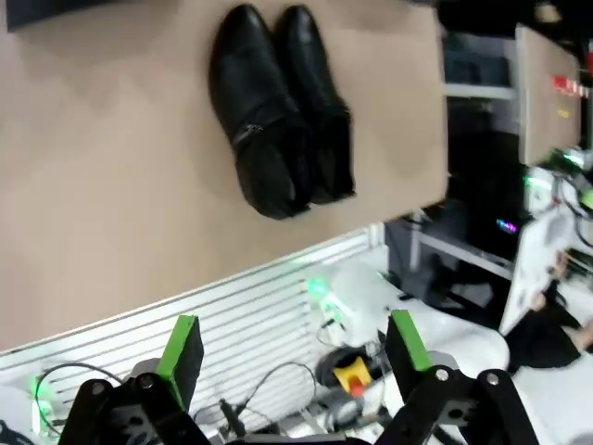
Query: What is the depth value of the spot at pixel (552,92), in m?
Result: 1.162 metres
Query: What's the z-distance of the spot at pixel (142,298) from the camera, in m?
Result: 0.409 metres
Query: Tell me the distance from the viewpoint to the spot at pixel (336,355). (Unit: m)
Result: 0.824 metres
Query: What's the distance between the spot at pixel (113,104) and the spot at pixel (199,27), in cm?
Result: 14.3 centimetres
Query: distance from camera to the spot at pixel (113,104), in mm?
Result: 322 millimetres
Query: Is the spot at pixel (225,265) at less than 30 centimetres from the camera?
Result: no
